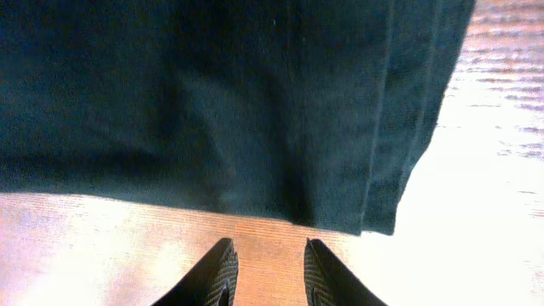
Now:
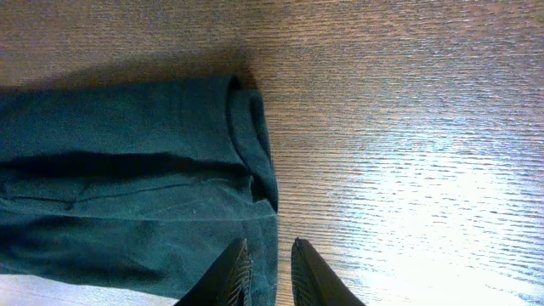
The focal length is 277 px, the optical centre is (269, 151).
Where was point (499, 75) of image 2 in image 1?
out of view
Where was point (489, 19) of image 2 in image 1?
out of view
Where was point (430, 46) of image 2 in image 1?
out of view
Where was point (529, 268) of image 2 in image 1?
out of view
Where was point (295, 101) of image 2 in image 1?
out of view
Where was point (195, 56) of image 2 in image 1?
out of view
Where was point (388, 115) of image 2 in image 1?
out of view
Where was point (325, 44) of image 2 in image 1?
out of view
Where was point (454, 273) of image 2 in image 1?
out of view
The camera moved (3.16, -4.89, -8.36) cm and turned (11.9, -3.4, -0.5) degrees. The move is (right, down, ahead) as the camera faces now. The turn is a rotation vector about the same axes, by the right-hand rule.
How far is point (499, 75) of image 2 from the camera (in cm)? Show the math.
Match in image 1: out of view, so can't triangulate
Depth by eye ≈ 10.5 cm
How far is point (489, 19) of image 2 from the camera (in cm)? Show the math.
Match in image 1: out of view, so can't triangulate
Depth by eye ≈ 9.8 cm
